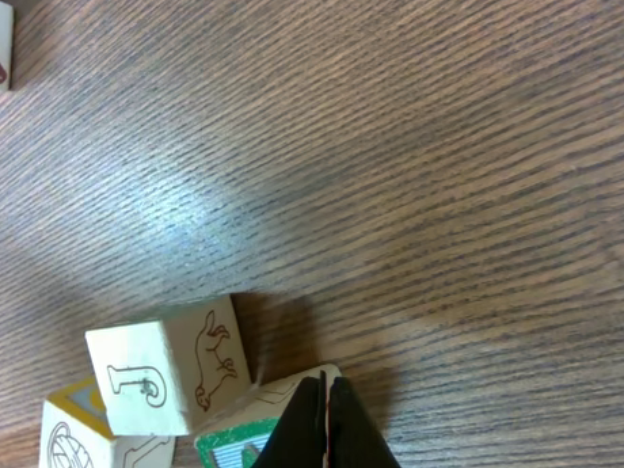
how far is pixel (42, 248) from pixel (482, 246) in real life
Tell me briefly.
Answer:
It's about 0.160 meters.
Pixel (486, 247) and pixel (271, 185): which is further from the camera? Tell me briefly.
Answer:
Pixel (271, 185) is the farther one.
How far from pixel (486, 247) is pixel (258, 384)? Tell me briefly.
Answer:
About 0.078 meters apart.
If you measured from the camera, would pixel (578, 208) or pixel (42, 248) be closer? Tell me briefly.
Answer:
I'd say pixel (578, 208).
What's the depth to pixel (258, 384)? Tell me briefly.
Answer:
Roughly 0.134 meters.
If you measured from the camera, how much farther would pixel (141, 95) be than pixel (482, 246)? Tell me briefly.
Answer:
About 0.039 meters further away.
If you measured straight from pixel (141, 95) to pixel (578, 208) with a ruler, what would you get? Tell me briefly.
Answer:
It comes to 0.128 meters.
